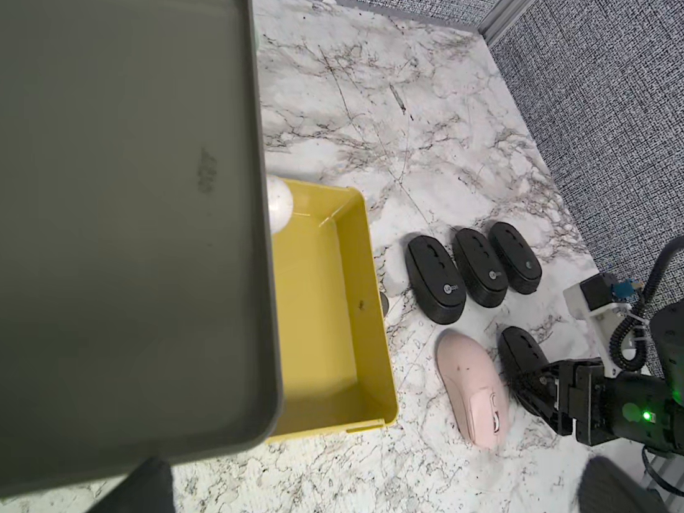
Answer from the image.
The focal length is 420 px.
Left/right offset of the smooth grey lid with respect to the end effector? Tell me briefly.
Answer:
97 mm to the left, approximately.
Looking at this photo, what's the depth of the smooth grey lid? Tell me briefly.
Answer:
Approximately 115 mm.
